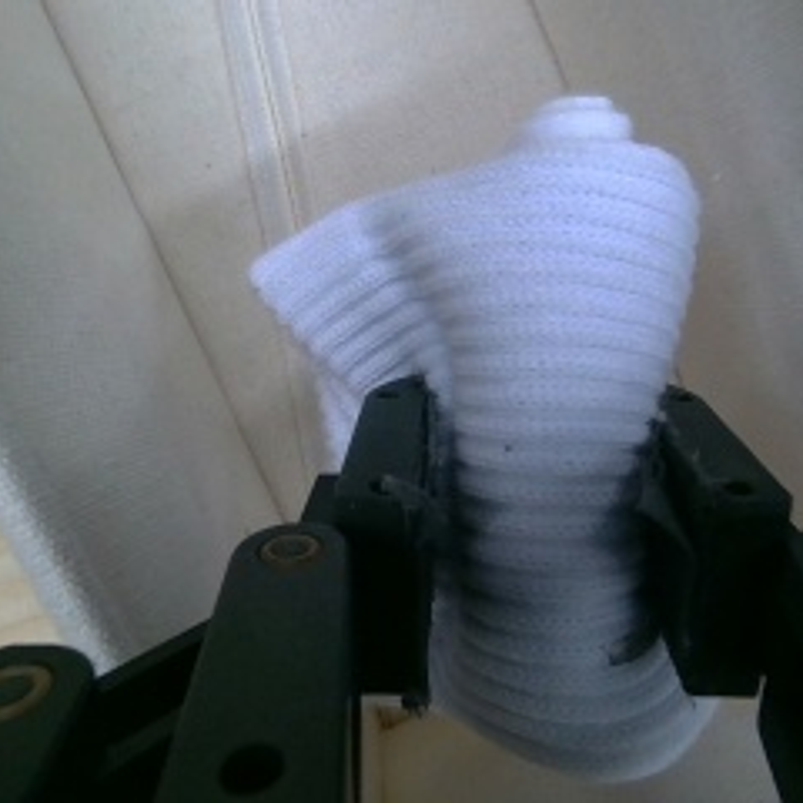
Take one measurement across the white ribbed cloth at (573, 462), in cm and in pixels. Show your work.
Actual span ≈ 8.4 cm
Opposite edges: (447, 176), (695, 739)
Span in pixels = √((695 − 447)² + (739 − 176)²) = 615 px
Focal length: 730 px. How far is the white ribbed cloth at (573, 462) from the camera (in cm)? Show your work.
Distance from the camera = focal length × actual span / span in pixels = 730 × 8.4 / 615 = 10.0 cm
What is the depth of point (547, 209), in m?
0.09
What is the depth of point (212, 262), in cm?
16.3
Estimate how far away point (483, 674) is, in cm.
9.7
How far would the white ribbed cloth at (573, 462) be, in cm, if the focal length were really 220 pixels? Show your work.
Distance from the camera = focal length × actual span / span in pixels = 220 × 8.4 / 615 = 3.0 cm
